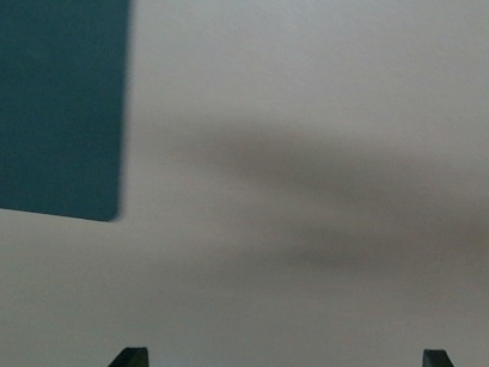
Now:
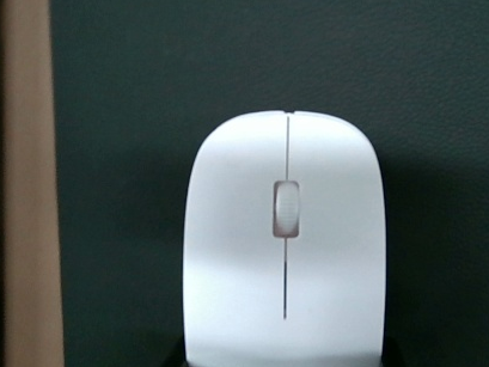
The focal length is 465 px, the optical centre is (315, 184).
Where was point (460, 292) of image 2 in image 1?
[101, 104]
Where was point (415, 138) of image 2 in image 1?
[74, 24]
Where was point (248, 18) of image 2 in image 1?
out of view
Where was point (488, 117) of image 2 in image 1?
[108, 18]
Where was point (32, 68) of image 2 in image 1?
out of view
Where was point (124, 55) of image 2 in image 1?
out of view
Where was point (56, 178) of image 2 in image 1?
out of view
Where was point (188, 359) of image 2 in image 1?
on the gripper
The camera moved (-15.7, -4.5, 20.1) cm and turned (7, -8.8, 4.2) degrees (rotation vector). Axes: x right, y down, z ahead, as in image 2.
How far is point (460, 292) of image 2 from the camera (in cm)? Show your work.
In image 1: (101, 104)
Lens distortion: small
With the camera's turn undone = (101, 104) rotated by (-7, 8.8, -4.2) degrees = (181, 177)
Disparity in x = 181 - 460 = -279 px
Pixels from centre = 181 - 315 = -134 px
Depth = (focal length · move right - pixels from centre · move ahead) / disparity = (465 · (-15.7) - (-134) · 20.1) / (-279) = (-7300.5 - (-2693.4)) / (-279) = -4607.1 / (-279) = 16.5 cm
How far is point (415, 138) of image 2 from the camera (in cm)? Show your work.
In image 1: (74, 24)
Lens distortion: small
With the camera's turn undone = (74, 24) rotated by (-7, 8.8, -4.2) degrees = (156, 107)
Disparity in x = 156 - 415 = -259 px
Pixels from centre = 156 - 315 = -159 px
Depth = (focal length · move right - pixels from centre · move ahead) / disparity = (465 · (-15.7) - (-159) · 20.1) / (-259) = (-7300.5 - (-3195.9)) / (-259) = -4104.6 / (-259) = 15.8 cm
